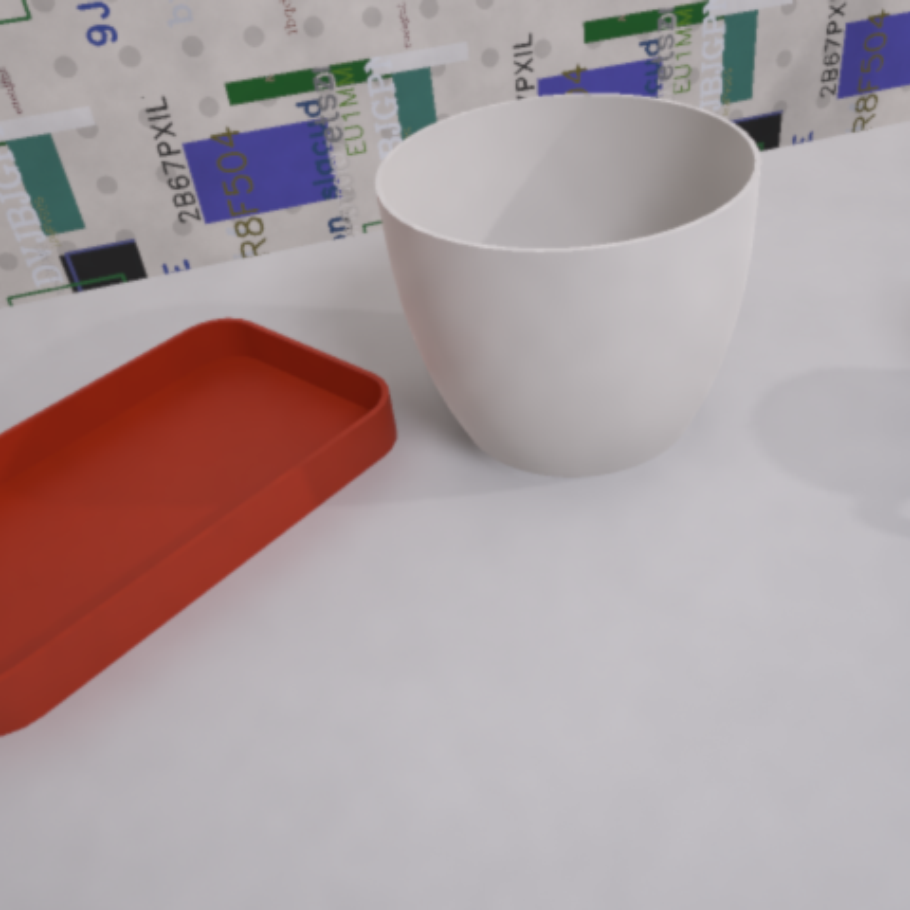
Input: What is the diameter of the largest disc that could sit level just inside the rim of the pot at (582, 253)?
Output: roughly 6.1 in
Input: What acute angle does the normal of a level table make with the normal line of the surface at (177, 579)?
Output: roughly 90 deg
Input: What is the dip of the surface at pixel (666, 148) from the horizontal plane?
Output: roughly 88 deg
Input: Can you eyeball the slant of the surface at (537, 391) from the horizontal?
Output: roughly 81 deg
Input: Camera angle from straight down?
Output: roughly 52 deg
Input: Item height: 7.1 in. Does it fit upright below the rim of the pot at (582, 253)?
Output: nope
